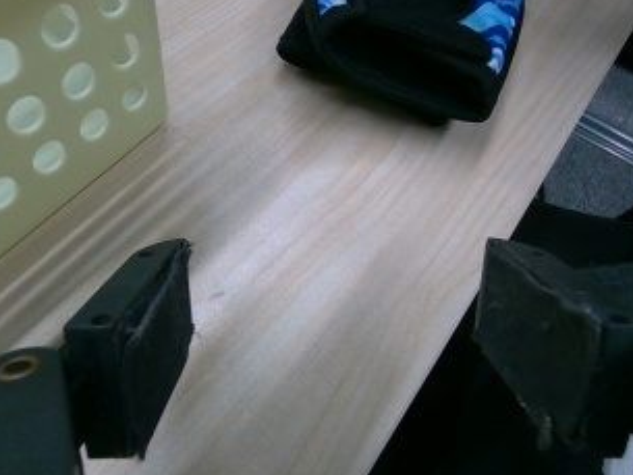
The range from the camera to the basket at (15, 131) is 4.0 inches.
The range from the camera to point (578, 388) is 2.7 inches.
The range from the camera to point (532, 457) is 7.6 inches.
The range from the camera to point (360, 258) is 5.6 inches.
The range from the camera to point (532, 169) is 6.7 inches.
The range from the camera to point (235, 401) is 4.5 inches.
